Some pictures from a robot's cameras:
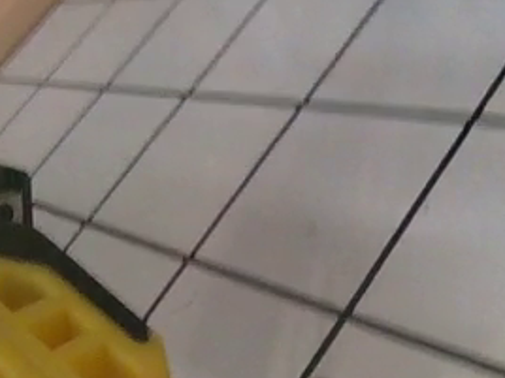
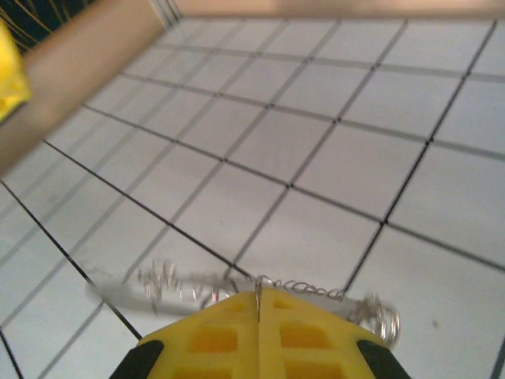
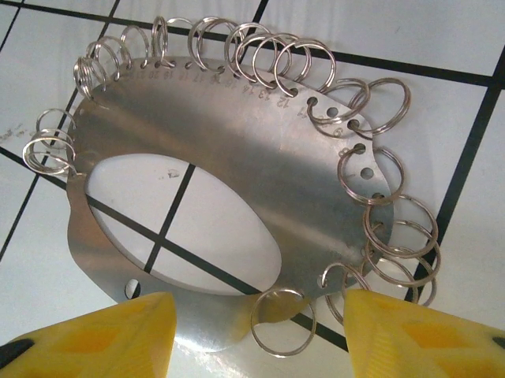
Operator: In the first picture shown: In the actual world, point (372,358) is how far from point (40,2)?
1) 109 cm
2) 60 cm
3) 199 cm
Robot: 2
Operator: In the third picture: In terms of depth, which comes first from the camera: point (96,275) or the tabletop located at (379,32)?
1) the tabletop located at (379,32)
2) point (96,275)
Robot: 1
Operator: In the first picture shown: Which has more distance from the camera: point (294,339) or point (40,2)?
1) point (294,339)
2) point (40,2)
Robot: 2
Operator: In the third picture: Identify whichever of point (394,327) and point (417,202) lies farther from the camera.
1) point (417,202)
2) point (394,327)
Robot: 1
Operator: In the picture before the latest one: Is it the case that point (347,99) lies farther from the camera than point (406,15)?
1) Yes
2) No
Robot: 2
